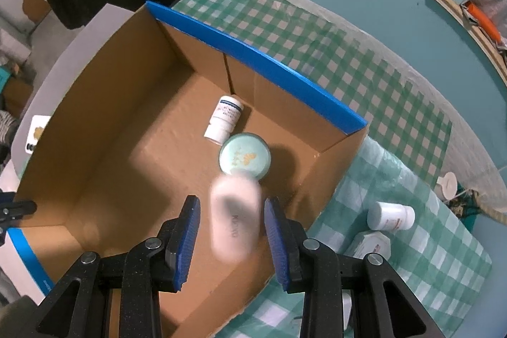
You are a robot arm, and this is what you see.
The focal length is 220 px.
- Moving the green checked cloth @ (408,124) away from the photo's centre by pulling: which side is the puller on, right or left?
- Right.
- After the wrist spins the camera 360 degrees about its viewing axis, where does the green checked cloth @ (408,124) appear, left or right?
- Right.
